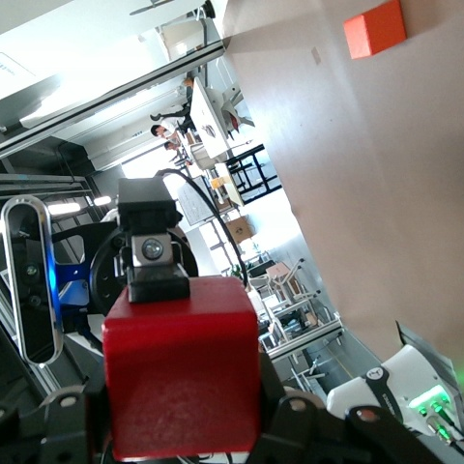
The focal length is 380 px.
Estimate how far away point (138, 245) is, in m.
0.157
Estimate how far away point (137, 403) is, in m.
0.127
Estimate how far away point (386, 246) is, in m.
0.776
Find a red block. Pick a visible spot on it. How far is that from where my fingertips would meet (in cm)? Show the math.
Where the fingertips would meet: at (192, 369), depth ~ 16.4 cm
Red block: at (183, 362), depth ~ 12.5 cm
Ahead = object depth - fingertip depth = 12.5 - 16.4 = -3.9 cm
Right of the fingertips ~ -0.1 cm
Down from the fingertips ~ -1.6 cm
Total distance = sqrt(ahead**2 + right**2 + down**2) = sqrt((-3.9)**2 + (-0.1)**2 + (-1.6)**2) = 4.2 cm
